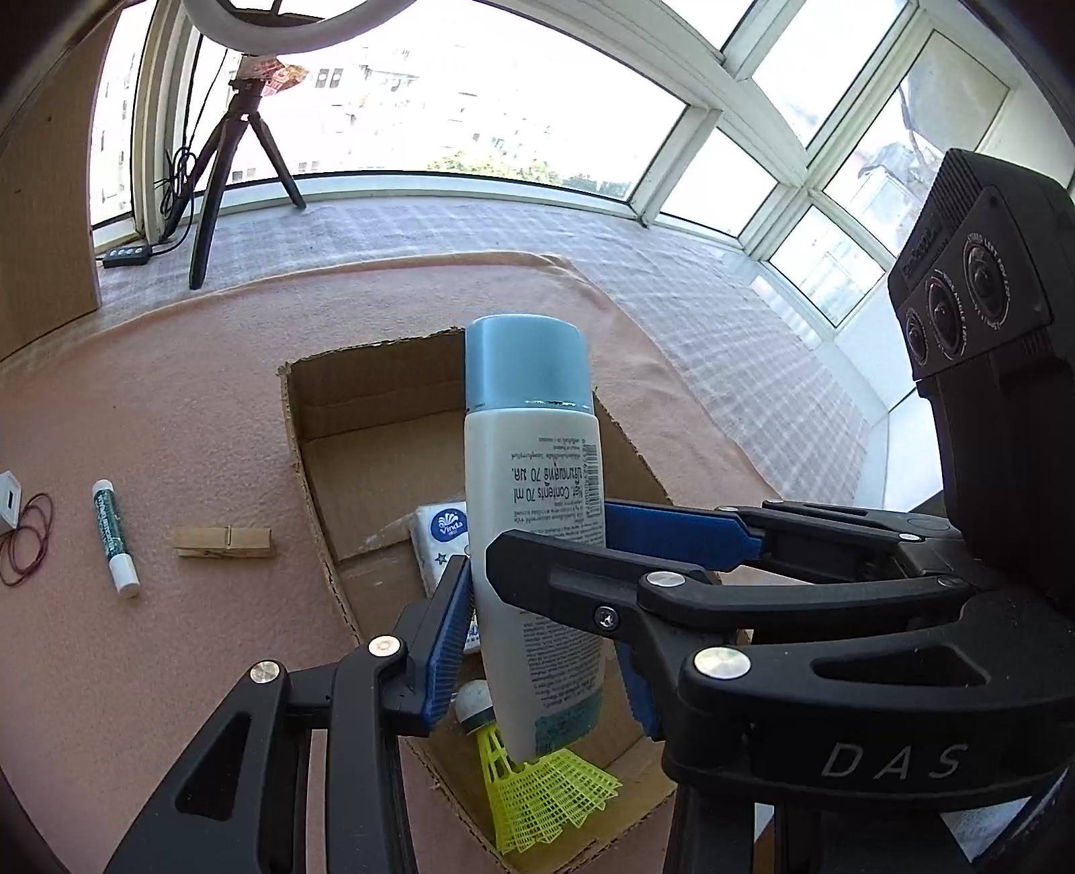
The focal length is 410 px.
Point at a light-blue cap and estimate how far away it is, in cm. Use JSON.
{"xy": [529, 364], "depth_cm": 11.5}
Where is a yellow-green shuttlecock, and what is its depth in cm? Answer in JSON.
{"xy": [539, 795], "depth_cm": 12.1}
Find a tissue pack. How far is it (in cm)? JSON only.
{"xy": [440, 532], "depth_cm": 19.4}
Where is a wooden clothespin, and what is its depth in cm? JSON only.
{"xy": [225, 540], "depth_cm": 16.2}
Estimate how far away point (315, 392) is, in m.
0.198
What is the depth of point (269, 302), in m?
0.270
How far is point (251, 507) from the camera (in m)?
0.188
